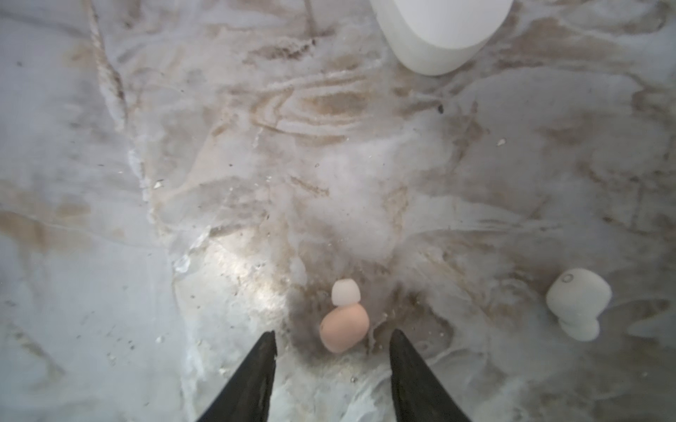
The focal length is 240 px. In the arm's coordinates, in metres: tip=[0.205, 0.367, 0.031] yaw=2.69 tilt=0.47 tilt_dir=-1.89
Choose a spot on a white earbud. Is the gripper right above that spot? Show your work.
White earbud: pixel (578, 299)
Going straight down, the gripper lands at: (330, 343)
Offset right in the image ≈ 0.096 m
Offset up in the image ≈ 0.018 m
Image right, in the arm's axes = (cos(yaw), sin(yaw)) = (cos(2.69), sin(2.69)) = (-0.900, 0.436)
Image up, in the arm's axes = (-sin(yaw), cos(yaw)) = (-0.436, -0.900)
Move = offset right × image right + offset up × image up = 0.096 × (-0.900, 0.436) + 0.018 × (-0.436, -0.900) = (-0.094, 0.026) m
Target = tip + move = (0.205, 0.367) + (-0.094, 0.026) = (0.111, 0.393) m
Length of the move = √((-0.094)² + 0.026²) = 0.098 m
Lined up (within 0.02 m)? 0.098 ≥ 0.02, so no
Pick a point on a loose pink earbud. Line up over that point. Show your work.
Loose pink earbud: pixel (345, 325)
Going straight down, the gripper lands at: (330, 343)
Offset right in the image ≈ 0.006 m
Offset up in the image ≈ 0.008 m
Image right, in the arm's axes = (cos(yaw), sin(yaw)) = (cos(2.69), sin(2.69)) = (-0.900, 0.436)
Image up, in the arm's axes = (-sin(yaw), cos(yaw)) = (-0.436, -0.900)
Move = offset right × image right + offset up × image up = 0.006 × (-0.900, 0.436) + 0.008 × (-0.436, -0.900) = (-0.009, -0.005) m
Target = tip + move = (0.205, 0.367) + (-0.009, -0.005) = (0.196, 0.362) m
Length of the move = √((-0.009)² + (-0.005)²) = 0.010 m
Lined up before moving (within 0.02 m)? 0.010 < 0.02, so yes
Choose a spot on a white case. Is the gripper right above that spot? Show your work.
White case: pixel (439, 33)
Going straight down, the gripper lands at: (330, 343)
Offset right in the image ≈ 0.038 m
Offset up in the image ≈ 0.106 m
Image right, in the arm's axes = (cos(yaw), sin(yaw)) = (cos(2.69), sin(2.69)) = (-0.900, 0.436)
Image up, in the arm's axes = (-sin(yaw), cos(yaw)) = (-0.436, -0.900)
Move = offset right × image right + offset up × image up = 0.038 × (-0.900, 0.436) + 0.106 × (-0.436, -0.900) = (-0.080, -0.079) m
Target = tip + move = (0.205, 0.367) + (-0.080, -0.079) = (0.125, 0.288) m
Length of the move = √((-0.080)² + (-0.079)²) = 0.112 m
Lined up (within 0.02 m)? 0.112 ≥ 0.02, so no
